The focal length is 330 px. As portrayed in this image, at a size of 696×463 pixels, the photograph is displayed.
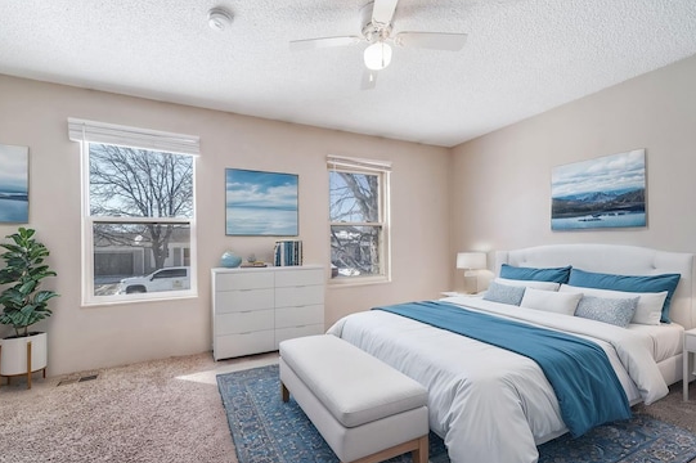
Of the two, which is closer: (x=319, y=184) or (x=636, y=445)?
(x=636, y=445)

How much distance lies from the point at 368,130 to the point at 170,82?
2.34 m

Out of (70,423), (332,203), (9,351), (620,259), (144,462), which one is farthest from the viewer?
(332,203)

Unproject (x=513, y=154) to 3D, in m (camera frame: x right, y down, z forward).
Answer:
(2.05, -0.94, 4.16)

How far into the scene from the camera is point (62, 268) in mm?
2878

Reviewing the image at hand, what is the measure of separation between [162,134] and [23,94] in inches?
43.0

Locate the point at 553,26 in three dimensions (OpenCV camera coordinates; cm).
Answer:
(140, -140, 233)

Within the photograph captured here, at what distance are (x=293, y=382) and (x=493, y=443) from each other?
3.94ft

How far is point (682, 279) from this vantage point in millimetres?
2690

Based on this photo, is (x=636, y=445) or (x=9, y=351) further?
(x=9, y=351)

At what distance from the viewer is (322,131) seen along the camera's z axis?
13.8 feet

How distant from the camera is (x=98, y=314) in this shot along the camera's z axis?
299 centimetres

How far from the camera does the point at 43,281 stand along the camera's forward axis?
9.22 ft

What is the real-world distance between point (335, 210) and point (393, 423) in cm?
311

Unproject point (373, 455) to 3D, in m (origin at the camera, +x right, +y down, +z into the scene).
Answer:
(0.12, 1.05, 1.50)

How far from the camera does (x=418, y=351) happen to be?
1955mm

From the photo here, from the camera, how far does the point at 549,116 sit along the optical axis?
377cm

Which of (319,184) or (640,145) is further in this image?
(319,184)

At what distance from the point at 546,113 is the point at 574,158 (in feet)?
2.12

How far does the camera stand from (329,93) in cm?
325

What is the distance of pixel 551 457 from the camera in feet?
5.77

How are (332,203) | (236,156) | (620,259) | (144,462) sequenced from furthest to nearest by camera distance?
(332,203), (236,156), (620,259), (144,462)

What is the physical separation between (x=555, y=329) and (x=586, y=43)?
212cm
